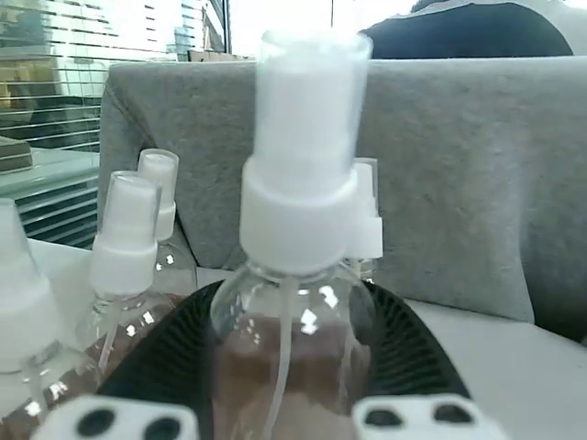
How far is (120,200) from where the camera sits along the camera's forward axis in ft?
0.508

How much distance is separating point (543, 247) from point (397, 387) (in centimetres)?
28.1

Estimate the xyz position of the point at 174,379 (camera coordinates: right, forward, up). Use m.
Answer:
(-0.027, 0.087, -0.033)

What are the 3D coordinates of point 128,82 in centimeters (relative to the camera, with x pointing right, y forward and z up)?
(-14.4, 34.7, 11.6)

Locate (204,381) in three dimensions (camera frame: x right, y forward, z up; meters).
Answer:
(-0.021, 0.089, -0.035)

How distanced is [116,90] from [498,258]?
339mm

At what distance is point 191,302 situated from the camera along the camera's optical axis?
4.45 inches

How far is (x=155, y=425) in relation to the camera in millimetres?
71

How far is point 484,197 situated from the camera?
29.5 centimetres

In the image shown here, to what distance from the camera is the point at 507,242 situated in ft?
1.018

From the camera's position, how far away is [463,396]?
8.1 centimetres

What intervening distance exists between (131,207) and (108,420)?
0.322 feet

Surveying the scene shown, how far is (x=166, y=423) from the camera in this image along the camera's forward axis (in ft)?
0.236

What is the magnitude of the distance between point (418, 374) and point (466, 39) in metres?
0.515

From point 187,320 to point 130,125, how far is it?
12.02 inches

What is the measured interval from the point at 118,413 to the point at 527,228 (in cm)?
30.8

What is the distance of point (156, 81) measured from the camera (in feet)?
1.112

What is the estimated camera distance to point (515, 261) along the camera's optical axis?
0.316 metres
